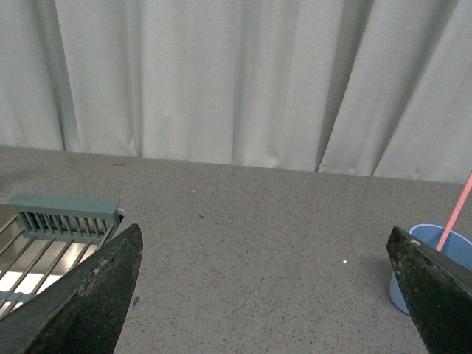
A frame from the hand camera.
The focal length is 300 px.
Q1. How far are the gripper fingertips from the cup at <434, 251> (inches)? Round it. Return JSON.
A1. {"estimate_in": 2}

